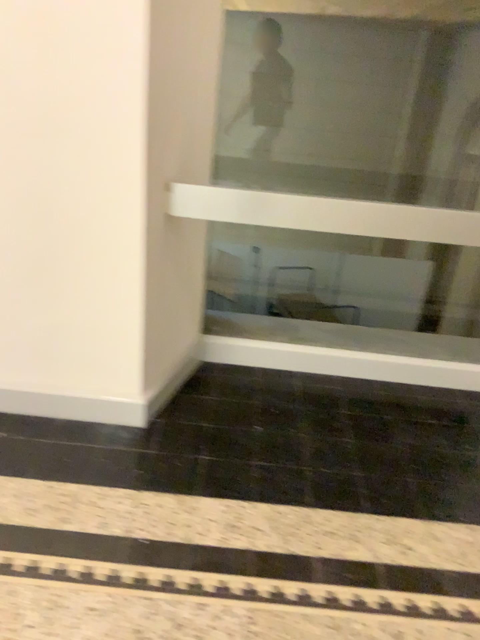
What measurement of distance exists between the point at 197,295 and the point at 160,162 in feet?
2.42

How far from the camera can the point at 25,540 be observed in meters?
1.62

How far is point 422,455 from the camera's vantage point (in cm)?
217

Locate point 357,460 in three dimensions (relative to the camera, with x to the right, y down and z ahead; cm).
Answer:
(46, 56, 211)

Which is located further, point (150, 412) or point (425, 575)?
point (150, 412)

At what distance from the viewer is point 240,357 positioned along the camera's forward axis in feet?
8.69

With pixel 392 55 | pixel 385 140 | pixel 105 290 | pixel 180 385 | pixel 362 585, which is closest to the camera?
pixel 362 585

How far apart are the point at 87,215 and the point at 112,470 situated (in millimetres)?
918

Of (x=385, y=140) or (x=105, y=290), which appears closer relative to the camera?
(x=105, y=290)

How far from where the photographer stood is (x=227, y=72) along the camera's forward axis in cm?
214

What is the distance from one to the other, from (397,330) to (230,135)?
138 cm

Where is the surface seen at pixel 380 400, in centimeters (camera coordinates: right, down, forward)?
(66, 39, 252)

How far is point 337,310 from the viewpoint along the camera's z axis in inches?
114

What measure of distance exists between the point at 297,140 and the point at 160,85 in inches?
28.7

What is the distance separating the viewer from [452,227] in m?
1.95

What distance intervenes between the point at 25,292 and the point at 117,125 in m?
0.72

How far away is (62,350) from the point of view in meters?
2.08

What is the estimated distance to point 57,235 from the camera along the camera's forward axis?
1.88 metres

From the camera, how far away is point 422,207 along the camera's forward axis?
1.98 m

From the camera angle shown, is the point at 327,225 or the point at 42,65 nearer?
the point at 42,65

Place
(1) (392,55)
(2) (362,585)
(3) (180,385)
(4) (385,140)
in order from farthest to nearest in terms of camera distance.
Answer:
1. (3) (180,385)
2. (4) (385,140)
3. (1) (392,55)
4. (2) (362,585)

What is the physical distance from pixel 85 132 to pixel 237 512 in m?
1.36

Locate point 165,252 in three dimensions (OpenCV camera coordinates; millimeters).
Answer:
(-299, -258, 2086)
